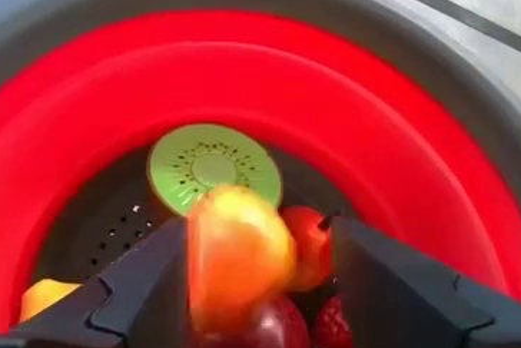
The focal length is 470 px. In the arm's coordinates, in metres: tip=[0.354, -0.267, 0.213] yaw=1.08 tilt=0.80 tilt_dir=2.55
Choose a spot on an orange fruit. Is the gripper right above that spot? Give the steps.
Orange fruit: at (236, 252)
Going straight down, the gripper lands at: (260, 246)
Offset right in the picture: about -0.006 m
Offset up in the picture: about -0.002 m
Picture right, in the arm's axes = (cos(yaw), sin(yaw)) = (cos(1.08), sin(1.08)) = (0.471, 0.882)
Picture up, in the arm's axes = (-sin(yaw), cos(yaw)) = (-0.882, 0.471)
Move = offset right * picture right + offset up * picture up = -0.006 * (0.471, 0.882) + (-0.002) * (-0.882, 0.471) = (-0.001, -0.006) m
Goal = tip + move = (0.354, -0.267) + (-0.001, -0.006) = (0.353, -0.273) m
Length of the move = sqrt((-0.001)^2 + (-0.006)^2) = 0.006 m
Lined up (within 0.02 m)? 0.006 < 0.02, so yes
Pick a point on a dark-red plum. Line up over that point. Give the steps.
Dark-red plum: at (256, 342)
Going straight down, the gripper lands at: (260, 246)
Offset right in the picture: about 0.003 m
Offset up in the picture: about -0.022 m
Picture right, in the arm's axes = (cos(yaw), sin(yaw)) = (cos(1.08), sin(1.08)) = (0.471, 0.882)
Picture up, in the arm's axes = (-sin(yaw), cos(yaw)) = (-0.882, 0.471)
Move = offset right * picture right + offset up * picture up = 0.003 * (0.471, 0.882) + (-0.022) * (-0.882, 0.471) = (0.021, -0.008) m
Goal = tip + move = (0.354, -0.267) + (0.021, -0.008) = (0.375, -0.275) m
Length of the move = sqrt(0.021^2 + (-0.008)^2) = 0.022 m
Lined up to begin with (within 0.02 m)? 0.022 >= 0.02, so no
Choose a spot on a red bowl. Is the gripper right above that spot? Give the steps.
Red bowl: at (15, 153)
Going straight down, the gripper lands at: (260, 246)
Offset right in the picture: about -0.072 m
Offset up in the picture: about 0.029 m
Picture right, in the arm's axes = (cos(yaw), sin(yaw)) = (cos(1.08), sin(1.08)) = (0.471, 0.882)
Picture up, in the arm's axes = (-sin(yaw), cos(yaw)) = (-0.882, 0.471)
Move = offset right * picture right + offset up * picture up = -0.072 * (0.471, 0.882) + 0.029 * (-0.882, 0.471) = (-0.059, -0.050) m
Goal = tip + move = (0.354, -0.267) + (-0.059, -0.050) = (0.295, -0.317) m
Length of the move = sqrt((-0.059)^2 + (-0.050)^2) = 0.077 m
Lined up (within 0.02 m)? 0.077 >= 0.02, so no
